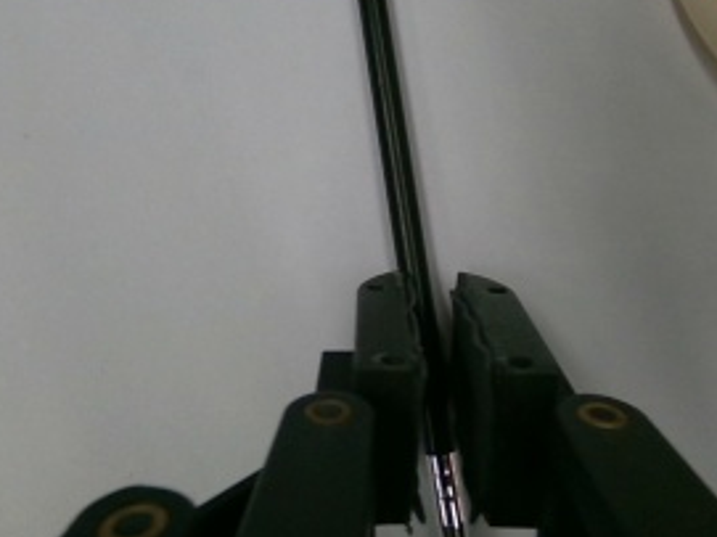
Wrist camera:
Work out how far the spot at pixel <72, 96> is from the camera's viewpoint.
About 117 millimeters.

What is the distance between the camera and the thin black pen @ <395, 160>?
About 110 millimeters.

What's the distance to the spot at pixel <33, 78> from the camera position?
About 119 millimeters.

Checking: how far is the spot at pixel <316, 35> from my camera right now?
About 116 millimeters.

Let me know the depth of the spot at pixel <305, 38>.
About 116 millimeters.

What depth would a depth sensor at the camera report for the spot at pixel <408, 41>?
About 115 millimeters.

